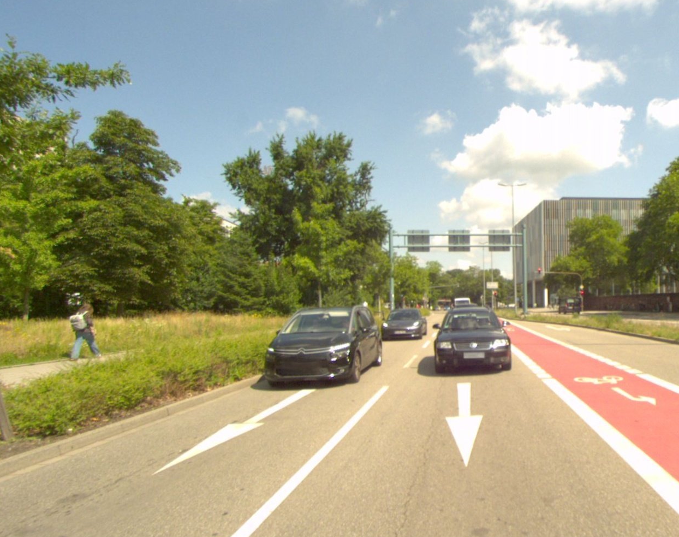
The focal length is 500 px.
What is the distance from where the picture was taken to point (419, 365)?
532 inches

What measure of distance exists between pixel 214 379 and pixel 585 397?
705cm

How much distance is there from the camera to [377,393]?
31.5ft

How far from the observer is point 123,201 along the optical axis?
28.0m

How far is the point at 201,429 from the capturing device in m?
7.84

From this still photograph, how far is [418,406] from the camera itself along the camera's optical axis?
809 cm

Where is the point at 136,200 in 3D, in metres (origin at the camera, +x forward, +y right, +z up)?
(28.37, -9.20, 3.16)

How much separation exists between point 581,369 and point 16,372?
537 inches

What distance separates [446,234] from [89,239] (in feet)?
75.3

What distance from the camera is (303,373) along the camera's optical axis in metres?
9.94

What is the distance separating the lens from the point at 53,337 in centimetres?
1903

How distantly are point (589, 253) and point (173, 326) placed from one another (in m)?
65.4

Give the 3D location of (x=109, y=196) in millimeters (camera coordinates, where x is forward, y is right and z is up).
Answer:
(29404, -10714, 3410)

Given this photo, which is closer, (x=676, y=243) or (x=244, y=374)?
(x=244, y=374)

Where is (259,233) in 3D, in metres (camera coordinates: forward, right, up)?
(48.20, -6.28, 2.96)

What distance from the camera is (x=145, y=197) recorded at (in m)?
28.5

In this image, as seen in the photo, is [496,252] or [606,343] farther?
[496,252]

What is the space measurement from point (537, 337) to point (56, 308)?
88.1ft

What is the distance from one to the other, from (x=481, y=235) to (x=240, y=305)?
19.3 m

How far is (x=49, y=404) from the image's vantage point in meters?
7.84

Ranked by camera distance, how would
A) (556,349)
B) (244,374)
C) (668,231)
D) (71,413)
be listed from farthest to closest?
(668,231) > (556,349) > (244,374) > (71,413)

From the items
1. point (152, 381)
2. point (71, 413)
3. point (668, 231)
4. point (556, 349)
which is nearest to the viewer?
point (71, 413)

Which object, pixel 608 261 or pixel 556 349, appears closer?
pixel 556 349
